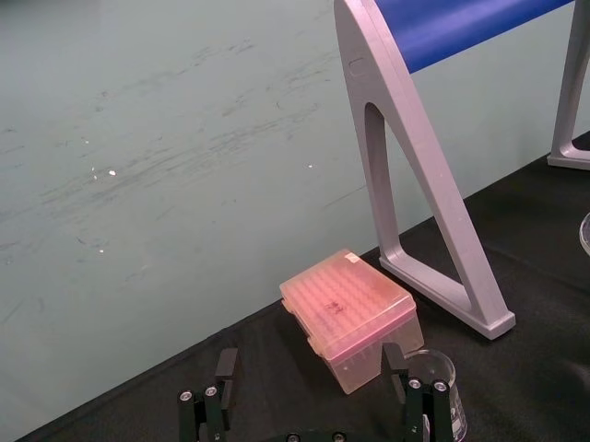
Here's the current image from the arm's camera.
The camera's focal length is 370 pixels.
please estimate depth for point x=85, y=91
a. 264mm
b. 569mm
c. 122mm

b

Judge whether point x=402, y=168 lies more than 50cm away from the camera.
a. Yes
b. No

a

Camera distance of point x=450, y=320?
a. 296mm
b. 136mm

a

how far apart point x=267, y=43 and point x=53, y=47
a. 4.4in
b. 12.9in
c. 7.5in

b

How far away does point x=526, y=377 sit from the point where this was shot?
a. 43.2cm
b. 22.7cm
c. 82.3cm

b

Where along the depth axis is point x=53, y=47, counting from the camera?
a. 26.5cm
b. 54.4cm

b

